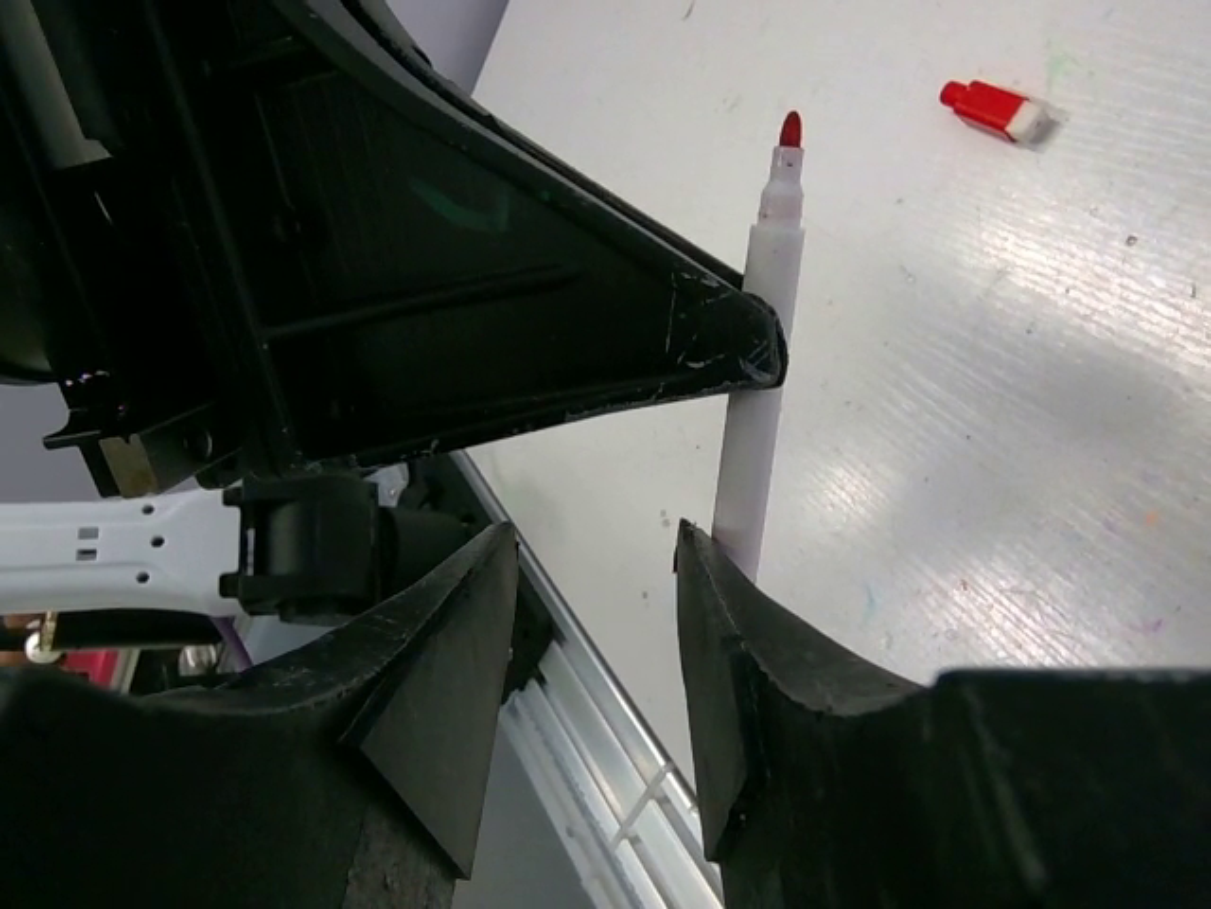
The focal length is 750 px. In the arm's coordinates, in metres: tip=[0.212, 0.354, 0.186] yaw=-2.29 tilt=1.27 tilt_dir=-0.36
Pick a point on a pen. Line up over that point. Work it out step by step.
Pen: pixel (776, 237)
Going straight down, the gripper lands at: (979, 578)
Gap right in the image ≈ 0.050 m (as if seen from straight overhead; perspective puts the point's pixel left of the landing spot)
Gap up in the image ≈ 0.046 m
Image right, in the arm's axes = (cos(yaw), sin(yaw)) = (cos(-2.29), sin(-2.29)) = (-0.659, -0.752)
Image up, in the arm's axes = (-sin(yaw), cos(yaw)) = (0.752, -0.659)
Move = gap right × image right + gap up × image up = 0.050 × (-0.659, -0.752) + 0.046 × (0.752, -0.659) = (0.002, -0.068) m
Goal = tip + move = (0.212, 0.354) + (0.002, -0.068) = (0.214, 0.286) m
Length of the move = √(0.002² + (-0.068)²) = 0.068 m
Lined up before moving (within 0.02 m)? 0.068 ≥ 0.02, so no
